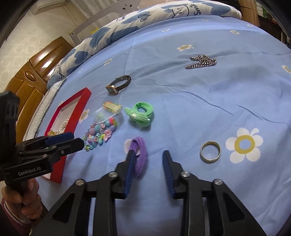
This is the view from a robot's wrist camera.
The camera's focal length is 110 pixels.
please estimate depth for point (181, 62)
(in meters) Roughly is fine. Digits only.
0.22
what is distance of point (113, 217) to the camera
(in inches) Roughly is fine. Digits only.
2
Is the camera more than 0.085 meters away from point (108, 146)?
Yes.
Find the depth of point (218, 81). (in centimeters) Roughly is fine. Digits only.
15
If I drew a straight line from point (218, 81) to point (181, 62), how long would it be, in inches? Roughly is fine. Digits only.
4
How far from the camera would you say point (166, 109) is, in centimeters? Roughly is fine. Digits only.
16
